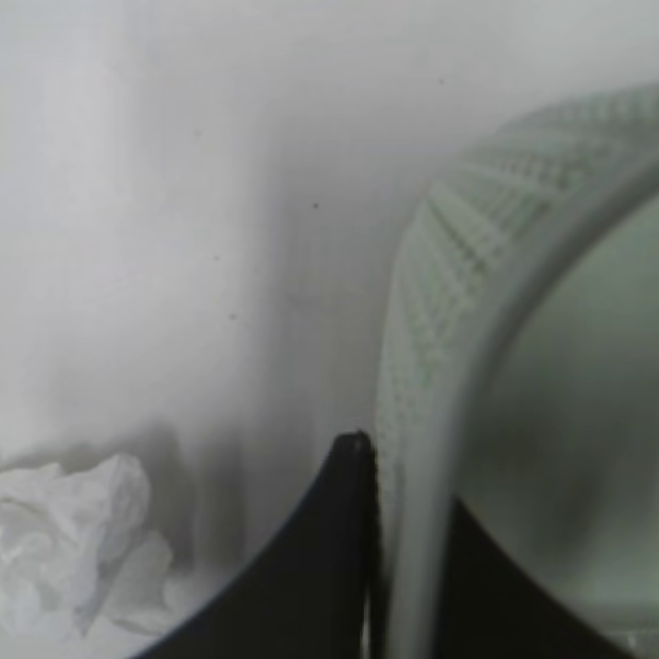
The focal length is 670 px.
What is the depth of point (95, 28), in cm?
13.4
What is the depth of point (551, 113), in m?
0.154
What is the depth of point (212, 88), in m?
0.140
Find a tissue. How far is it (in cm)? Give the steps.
Pixel: (51, 548)
Edge pixels: (44, 466), (49, 632)
Apparent span = sqrt((49 - 44)**2 + (632 - 466)**2) = 166 px
True span ~ 3.3 cm
Distance = focal length * true span / apparent span = 670 * 3.3 / 166 = 13.3 cm
